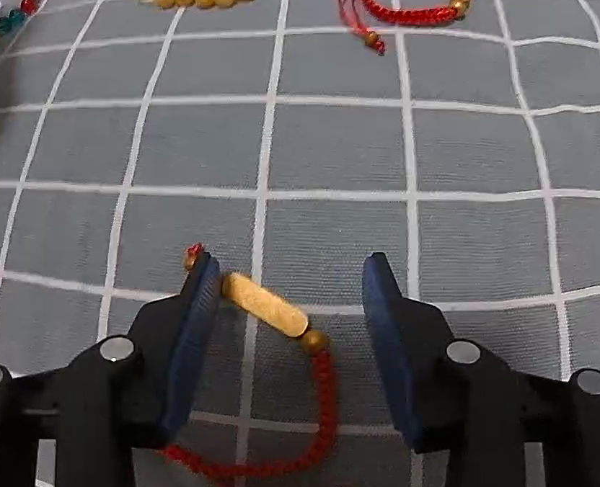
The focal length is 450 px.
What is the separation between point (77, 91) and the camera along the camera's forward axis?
0.548 ft

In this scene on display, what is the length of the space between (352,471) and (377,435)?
13 mm

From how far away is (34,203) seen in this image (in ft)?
0.49

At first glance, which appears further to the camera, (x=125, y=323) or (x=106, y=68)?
(x=106, y=68)

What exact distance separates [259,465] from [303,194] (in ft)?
0.29

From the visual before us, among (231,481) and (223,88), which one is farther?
(223,88)

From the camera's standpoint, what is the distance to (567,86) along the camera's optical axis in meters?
0.15

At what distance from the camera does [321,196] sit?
14.4 cm

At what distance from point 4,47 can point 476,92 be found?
0.774 ft

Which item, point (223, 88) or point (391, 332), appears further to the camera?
point (223, 88)

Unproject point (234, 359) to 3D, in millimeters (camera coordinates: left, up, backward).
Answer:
(19, -35, -130)

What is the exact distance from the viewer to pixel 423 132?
0.490 feet

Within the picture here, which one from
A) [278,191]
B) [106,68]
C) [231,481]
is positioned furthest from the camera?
[106,68]

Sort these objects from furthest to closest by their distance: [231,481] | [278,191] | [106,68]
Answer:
[106,68] > [278,191] > [231,481]

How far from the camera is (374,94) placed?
15.5cm

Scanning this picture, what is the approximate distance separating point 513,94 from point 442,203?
0.189 ft

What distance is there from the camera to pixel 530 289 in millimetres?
129

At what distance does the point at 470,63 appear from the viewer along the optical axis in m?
0.16

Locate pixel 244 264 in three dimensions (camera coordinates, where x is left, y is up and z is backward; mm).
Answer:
(17, -7, -139)

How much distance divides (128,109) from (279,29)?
7.1 centimetres

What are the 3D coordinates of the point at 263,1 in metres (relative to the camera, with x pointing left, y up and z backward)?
(0.017, 0.108, -0.178)

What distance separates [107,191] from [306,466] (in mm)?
114

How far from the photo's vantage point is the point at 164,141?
0.15 metres
